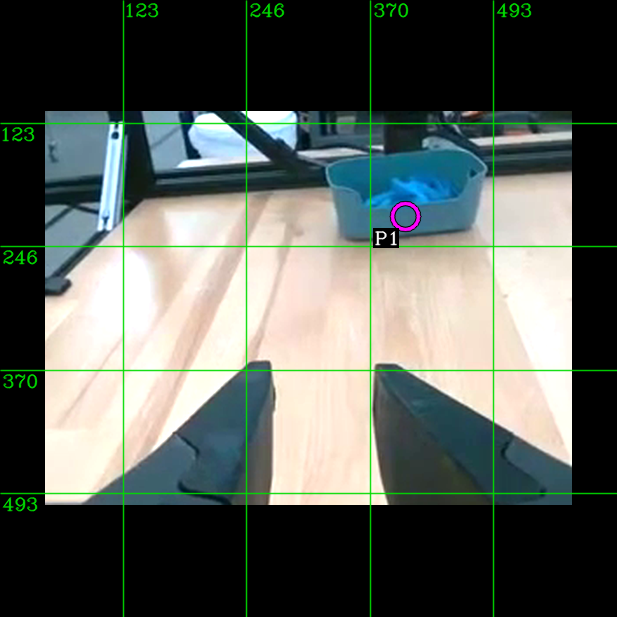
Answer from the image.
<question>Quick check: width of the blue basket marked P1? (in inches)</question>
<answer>5.6</answer>
